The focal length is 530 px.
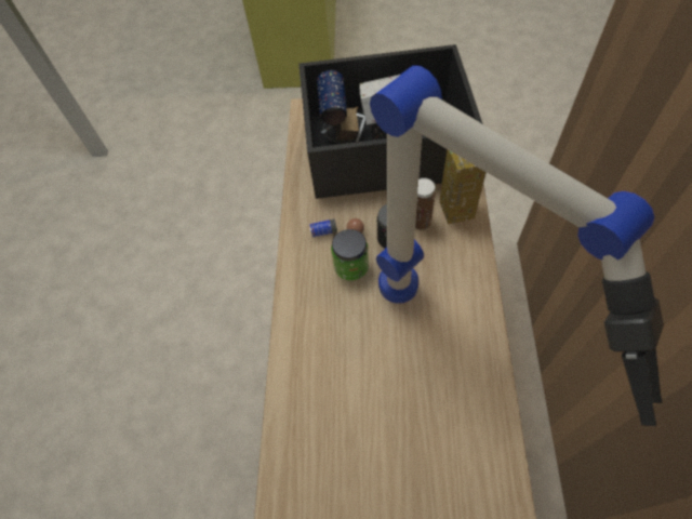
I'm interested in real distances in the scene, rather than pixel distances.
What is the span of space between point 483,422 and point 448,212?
475 millimetres

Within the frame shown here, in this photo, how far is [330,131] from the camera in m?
1.434

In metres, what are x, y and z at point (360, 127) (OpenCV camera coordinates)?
(0.038, -0.345, 1.389)

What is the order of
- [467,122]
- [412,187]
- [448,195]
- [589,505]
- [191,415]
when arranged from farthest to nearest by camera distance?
[191,415] > [589,505] > [448,195] > [412,187] > [467,122]

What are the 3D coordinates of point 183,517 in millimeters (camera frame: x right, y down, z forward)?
(-528, 836, 1729)

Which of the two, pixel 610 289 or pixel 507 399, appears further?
pixel 507 399

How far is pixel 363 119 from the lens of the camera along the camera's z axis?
1.388 meters

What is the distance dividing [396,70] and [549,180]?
782 mm

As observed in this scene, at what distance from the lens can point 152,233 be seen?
7.600 feet

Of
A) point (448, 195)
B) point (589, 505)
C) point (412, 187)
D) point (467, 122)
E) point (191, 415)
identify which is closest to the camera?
point (467, 122)

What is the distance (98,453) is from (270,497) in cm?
114.7

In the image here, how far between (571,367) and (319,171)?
38.31 inches

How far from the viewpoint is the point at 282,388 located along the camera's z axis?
1.089m

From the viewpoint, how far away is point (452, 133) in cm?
71.3

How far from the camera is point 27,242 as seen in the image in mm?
2329

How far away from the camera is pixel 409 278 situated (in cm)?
112.9

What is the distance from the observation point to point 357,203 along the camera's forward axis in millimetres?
1317

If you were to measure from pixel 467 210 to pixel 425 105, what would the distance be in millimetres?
562

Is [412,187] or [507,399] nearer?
[412,187]

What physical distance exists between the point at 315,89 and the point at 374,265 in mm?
514

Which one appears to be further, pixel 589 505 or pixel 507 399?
pixel 589 505

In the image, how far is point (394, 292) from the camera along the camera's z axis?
1.147m

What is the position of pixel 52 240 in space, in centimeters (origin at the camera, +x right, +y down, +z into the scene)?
(-128.0, -8.3, 232.7)
